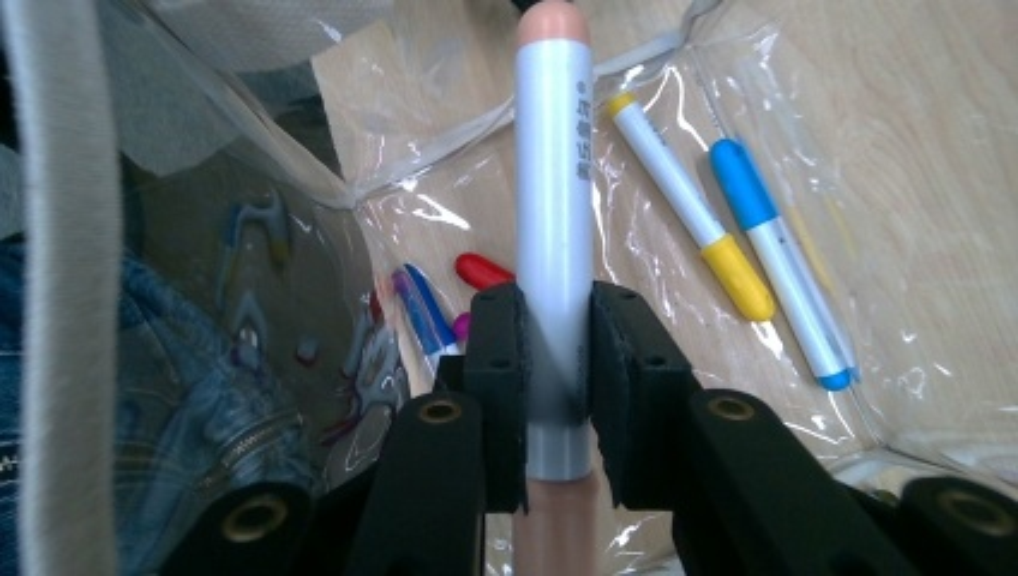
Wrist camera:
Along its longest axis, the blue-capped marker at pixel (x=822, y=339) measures 133mm.
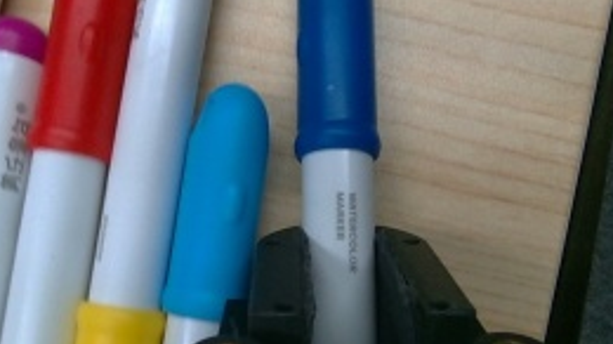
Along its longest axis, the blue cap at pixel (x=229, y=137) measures 47mm.
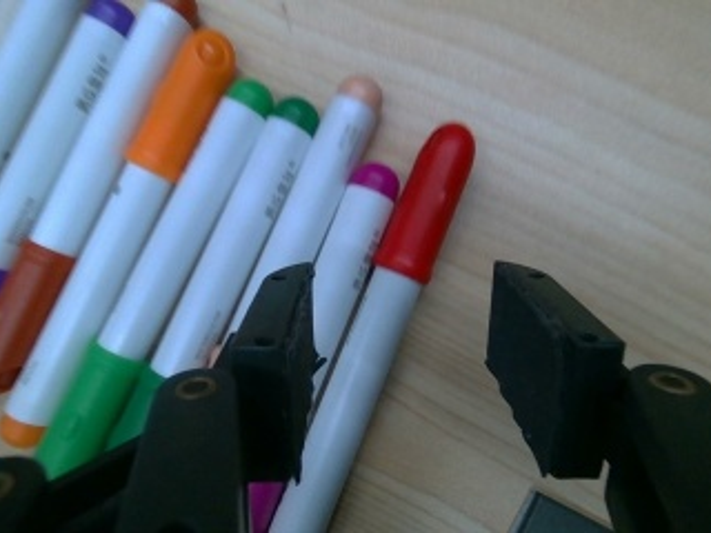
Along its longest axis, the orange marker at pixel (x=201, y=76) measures 133mm.
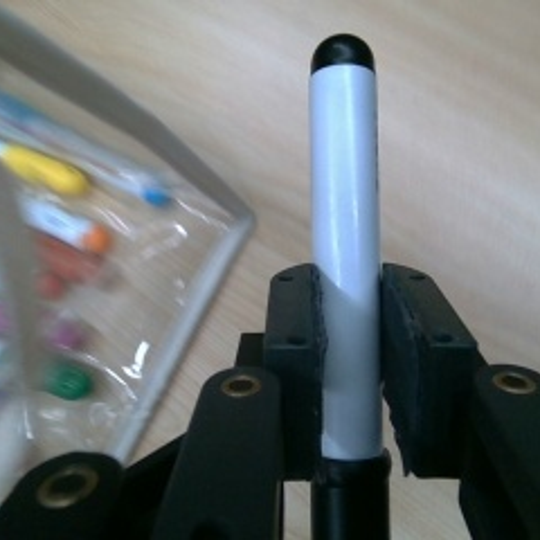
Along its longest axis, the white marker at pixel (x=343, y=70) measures 90mm.
